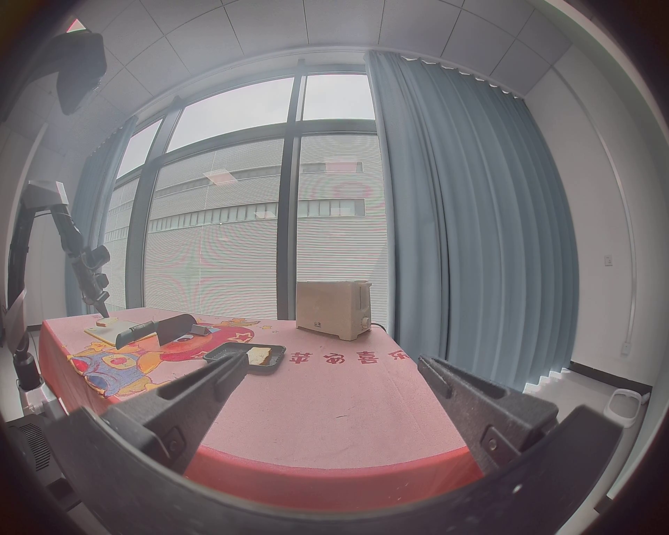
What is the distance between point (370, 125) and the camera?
106.6cm

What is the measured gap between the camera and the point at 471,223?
853 millimetres

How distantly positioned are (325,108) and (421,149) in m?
0.856

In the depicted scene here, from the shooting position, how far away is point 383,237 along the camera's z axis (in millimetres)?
1036

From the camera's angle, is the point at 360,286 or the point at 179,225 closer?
the point at 360,286

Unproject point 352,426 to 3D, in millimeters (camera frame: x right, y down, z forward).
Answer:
(18, 182, 167)

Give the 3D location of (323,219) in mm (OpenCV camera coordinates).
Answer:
(-73, -280, 1057)

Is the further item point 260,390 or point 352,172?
point 352,172

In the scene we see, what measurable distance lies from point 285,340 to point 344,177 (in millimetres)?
990

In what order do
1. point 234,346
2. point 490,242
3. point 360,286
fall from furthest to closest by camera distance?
1. point 490,242
2. point 360,286
3. point 234,346

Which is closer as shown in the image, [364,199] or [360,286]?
[360,286]

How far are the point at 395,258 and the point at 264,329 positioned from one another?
0.639m

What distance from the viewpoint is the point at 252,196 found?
1.080 metres

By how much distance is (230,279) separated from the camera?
1061mm

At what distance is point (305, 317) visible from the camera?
56.0 centimetres

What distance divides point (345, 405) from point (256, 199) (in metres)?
1.193

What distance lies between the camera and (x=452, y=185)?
2.845 ft

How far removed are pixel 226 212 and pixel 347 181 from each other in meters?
0.823

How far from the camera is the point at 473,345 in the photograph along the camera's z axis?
0.817 m

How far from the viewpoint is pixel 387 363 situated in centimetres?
32.6

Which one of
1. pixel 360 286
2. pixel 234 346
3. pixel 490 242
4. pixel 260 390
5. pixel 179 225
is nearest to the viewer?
pixel 260 390

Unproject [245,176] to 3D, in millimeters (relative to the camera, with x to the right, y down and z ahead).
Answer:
(-628, -628, 1096)

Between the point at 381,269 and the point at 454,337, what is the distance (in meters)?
0.542
